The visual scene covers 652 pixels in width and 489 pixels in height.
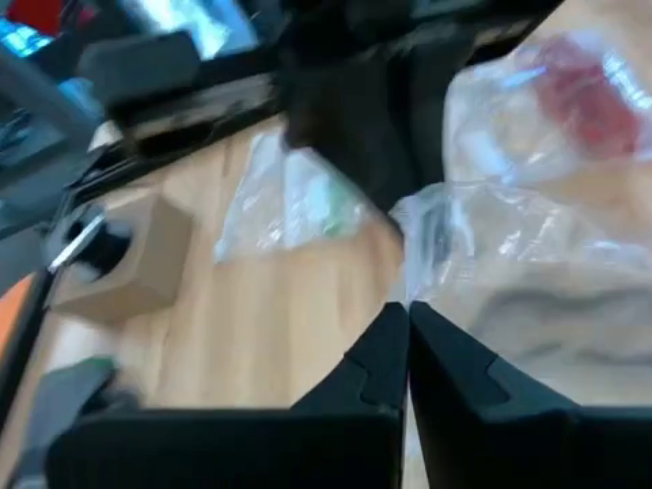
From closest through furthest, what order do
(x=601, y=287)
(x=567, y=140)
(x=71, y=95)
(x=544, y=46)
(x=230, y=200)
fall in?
(x=601, y=287), (x=567, y=140), (x=544, y=46), (x=230, y=200), (x=71, y=95)

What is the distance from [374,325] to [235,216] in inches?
15.15

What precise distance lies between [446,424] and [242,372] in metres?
0.300

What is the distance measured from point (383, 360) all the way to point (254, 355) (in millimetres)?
297

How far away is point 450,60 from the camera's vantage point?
0.153 meters

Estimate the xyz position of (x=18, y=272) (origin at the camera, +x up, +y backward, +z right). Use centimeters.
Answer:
(-14.9, -248.3, -162.6)

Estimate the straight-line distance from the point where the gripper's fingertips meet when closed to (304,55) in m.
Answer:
0.096

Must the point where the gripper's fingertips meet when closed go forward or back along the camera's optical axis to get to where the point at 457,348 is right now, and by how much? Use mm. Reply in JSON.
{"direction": "back", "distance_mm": 33}

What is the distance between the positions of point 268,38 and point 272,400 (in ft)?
0.821

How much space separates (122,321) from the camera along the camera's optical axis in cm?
45.3

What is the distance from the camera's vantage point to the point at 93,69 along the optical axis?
12.6cm

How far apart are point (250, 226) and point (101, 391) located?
0.632 ft

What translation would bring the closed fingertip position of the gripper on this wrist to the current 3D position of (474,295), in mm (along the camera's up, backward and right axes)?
(-14, -181, 80)

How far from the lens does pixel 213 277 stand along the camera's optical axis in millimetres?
424

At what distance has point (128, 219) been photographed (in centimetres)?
45.0

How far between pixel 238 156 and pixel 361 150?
38.6 centimetres

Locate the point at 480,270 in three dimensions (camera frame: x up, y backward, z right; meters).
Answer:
(-0.018, -0.293, 0.106)

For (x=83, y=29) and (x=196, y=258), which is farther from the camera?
(x=83, y=29)

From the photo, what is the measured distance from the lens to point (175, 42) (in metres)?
0.132

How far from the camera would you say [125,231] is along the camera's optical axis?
16.99 inches

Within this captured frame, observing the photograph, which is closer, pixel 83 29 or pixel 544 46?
pixel 544 46

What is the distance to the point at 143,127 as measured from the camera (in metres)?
0.151

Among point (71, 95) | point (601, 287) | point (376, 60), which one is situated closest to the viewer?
point (376, 60)

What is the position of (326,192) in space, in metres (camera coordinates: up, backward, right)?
(0.045, -0.382, 0.001)

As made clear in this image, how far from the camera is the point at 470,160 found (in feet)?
1.053

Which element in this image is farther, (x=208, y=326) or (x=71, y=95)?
(x=71, y=95)

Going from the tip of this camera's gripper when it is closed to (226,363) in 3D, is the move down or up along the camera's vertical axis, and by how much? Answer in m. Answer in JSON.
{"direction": "down", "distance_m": 0.076}
